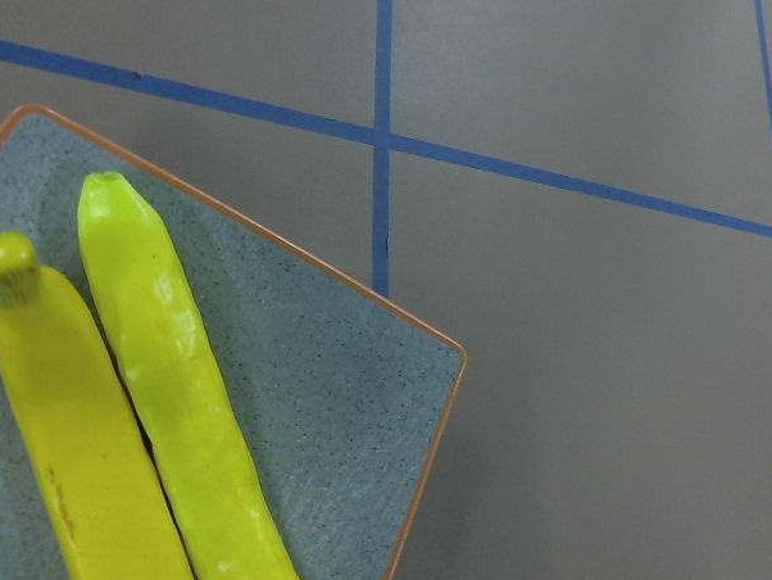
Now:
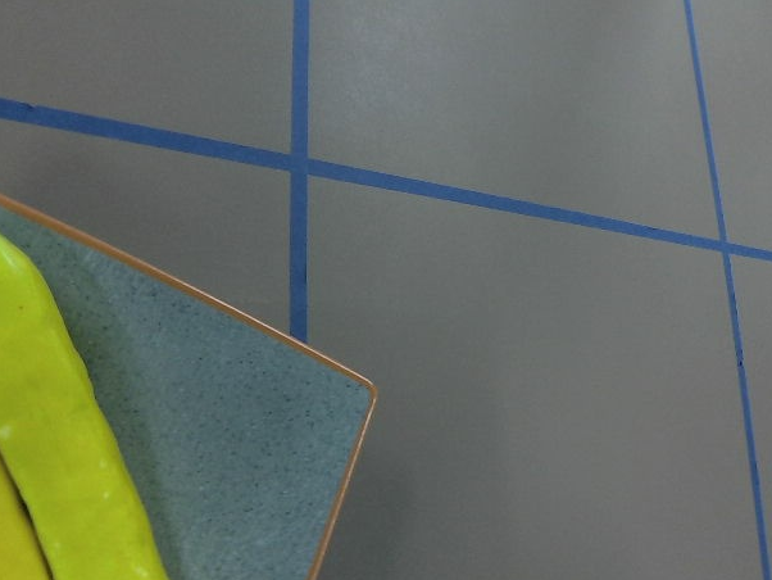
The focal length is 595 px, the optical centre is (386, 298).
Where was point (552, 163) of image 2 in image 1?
[621, 146]
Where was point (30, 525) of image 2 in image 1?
[152, 462]
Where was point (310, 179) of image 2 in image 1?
[392, 153]
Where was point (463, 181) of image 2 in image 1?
[536, 160]
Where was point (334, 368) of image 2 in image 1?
[425, 331]
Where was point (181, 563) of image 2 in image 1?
[281, 510]
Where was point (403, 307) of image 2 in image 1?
[477, 281]
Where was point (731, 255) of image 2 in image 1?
out of view
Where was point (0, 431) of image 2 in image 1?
[130, 373]
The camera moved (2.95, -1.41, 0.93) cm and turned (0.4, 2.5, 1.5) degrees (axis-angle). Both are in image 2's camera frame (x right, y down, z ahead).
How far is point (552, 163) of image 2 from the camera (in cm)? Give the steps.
Same point in image 1: (621, 146)
Lens distortion: small
Corrected for the turn = (621, 146) rotated by (-0.4, -2.5, -1.5) degrees = (587, 147)
Shift in x = 587 - 552 = 35 px
Pixels from centre = 587 - 386 = 201 px
Depth = (focal length * move right - pixels from centre * move ahead) / shift = (595 * 2.95 - 201 * 0.93) / 35 = (1755.25 - 186.93) / 35 = 1568.32 / 35 = 44.8 cm
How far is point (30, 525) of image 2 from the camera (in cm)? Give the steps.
Same point in image 1: (152, 462)
Lens distortion: small
Corrected for the turn = (152, 462) rotated by (-0.4, -2.5, -1.5) degrees = (126, 476)
Shift in x = 126 - 30 = 96 px
Pixels from centre = 126 - 386 = -260 px
Depth = (focal length * move right - pixels from centre * move ahead) / shift = (595 * 2.95 - (-260) * 0.93) / 96 = (1755.25 - (-241.8)) / 96 = 1997.05 / 96 = 20.8 cm
